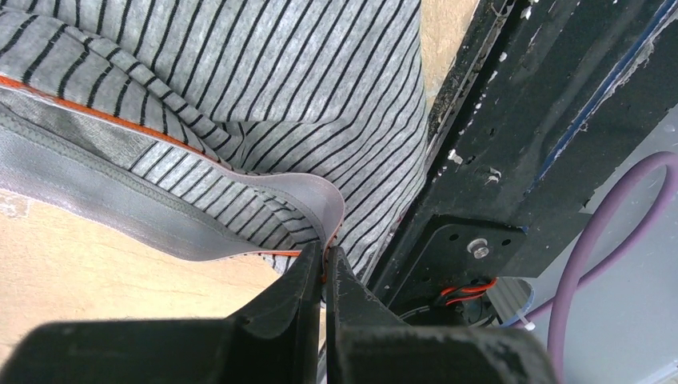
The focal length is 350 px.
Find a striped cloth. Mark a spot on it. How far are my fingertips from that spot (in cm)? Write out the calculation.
Where the fingertips would meet: pixel (326, 250), depth: about 14.8 cm
Striped cloth: pixel (278, 83), depth: about 13.5 cm
Ahead = object depth - fingertip depth = 13.5 - 14.8 = -1.3 cm
Right of the fingertips: about -1.8 cm
Down from the fingertips: about -6.7 cm
Distance = sqrt(ahead^2 + right^2 + down^2) = sqrt((-1.3)^2 + (-1.8)^2 + (-6.7)^2) = 7.1 cm
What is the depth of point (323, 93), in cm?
13.9
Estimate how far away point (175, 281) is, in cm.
20.7
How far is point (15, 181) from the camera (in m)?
0.128
